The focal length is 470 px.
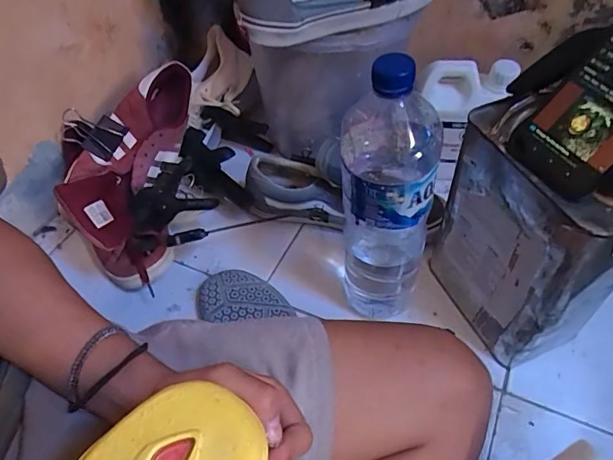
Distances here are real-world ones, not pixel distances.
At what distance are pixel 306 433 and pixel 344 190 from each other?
0.680ft

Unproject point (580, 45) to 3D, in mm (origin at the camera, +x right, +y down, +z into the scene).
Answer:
(233, -157, 397)

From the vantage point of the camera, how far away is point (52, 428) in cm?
33.5

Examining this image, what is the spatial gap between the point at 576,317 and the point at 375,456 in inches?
9.82

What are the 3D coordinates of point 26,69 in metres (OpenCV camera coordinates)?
(-0.353, -0.202, 0.587)

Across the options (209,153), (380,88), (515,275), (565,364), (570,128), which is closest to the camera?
(380,88)

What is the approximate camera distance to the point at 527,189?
39.4 cm

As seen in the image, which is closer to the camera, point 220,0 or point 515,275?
point 515,275

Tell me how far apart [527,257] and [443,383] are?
0.15m

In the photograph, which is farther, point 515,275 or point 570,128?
point 515,275

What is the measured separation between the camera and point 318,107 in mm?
741

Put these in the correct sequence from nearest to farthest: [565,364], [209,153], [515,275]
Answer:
1. [515,275]
2. [565,364]
3. [209,153]

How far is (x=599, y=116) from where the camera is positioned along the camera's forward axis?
1.192 ft

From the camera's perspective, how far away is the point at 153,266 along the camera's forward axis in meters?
0.56

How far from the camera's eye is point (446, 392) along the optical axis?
351 millimetres

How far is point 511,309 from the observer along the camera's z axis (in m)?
0.48

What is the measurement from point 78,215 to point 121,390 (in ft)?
0.81

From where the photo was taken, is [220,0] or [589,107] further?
[220,0]

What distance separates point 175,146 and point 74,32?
204 mm

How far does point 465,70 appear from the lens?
0.60 m

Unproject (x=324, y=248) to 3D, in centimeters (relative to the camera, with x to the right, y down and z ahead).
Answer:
(2.4, 2.4, 62.2)

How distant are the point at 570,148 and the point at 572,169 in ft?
0.06

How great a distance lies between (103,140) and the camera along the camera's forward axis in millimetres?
606
